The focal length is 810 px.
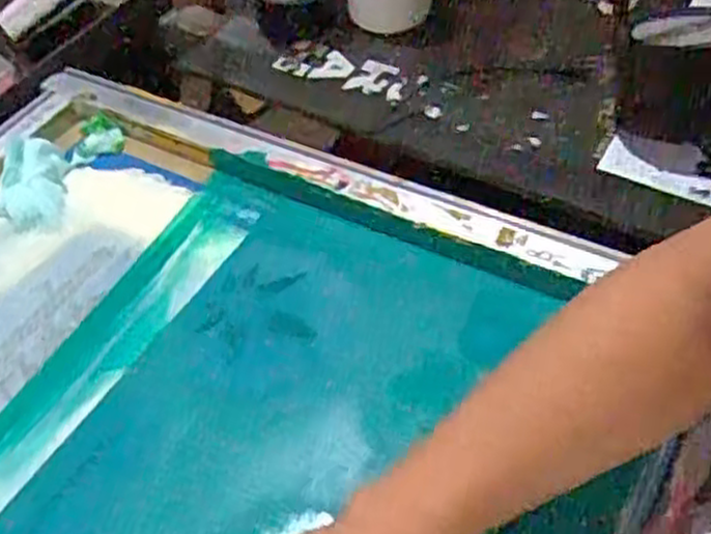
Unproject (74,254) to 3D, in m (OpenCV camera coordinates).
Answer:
(-0.245, -0.011, 0.695)

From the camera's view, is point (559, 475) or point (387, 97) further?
point (387, 97)

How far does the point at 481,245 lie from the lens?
0.62 meters

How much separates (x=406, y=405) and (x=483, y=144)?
301mm

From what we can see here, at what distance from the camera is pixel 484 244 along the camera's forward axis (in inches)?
24.63

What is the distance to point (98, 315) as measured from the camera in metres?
0.66

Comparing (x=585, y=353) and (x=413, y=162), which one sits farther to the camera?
(x=413, y=162)

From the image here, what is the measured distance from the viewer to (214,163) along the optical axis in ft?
2.41

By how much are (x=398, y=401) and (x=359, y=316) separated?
0.08m

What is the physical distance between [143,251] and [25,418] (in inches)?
6.92

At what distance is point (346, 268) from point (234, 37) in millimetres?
380

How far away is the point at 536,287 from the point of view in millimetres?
601

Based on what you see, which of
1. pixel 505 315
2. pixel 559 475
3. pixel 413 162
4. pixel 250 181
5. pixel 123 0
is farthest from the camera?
pixel 123 0

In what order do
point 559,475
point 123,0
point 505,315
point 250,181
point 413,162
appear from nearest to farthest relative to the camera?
point 559,475 < point 505,315 < point 250,181 < point 413,162 < point 123,0

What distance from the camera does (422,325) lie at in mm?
604

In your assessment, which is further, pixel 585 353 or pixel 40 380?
pixel 40 380

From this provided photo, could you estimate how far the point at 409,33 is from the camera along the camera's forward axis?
2.935ft

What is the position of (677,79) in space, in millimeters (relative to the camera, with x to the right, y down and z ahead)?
(293, -171, 738)

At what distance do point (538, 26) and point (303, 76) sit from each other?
0.25 metres

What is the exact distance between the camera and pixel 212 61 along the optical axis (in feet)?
2.99

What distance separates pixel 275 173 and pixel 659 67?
1.178 ft

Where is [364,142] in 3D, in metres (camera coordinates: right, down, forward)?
(0.009, -0.127, 0.821)

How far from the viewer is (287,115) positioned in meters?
0.86
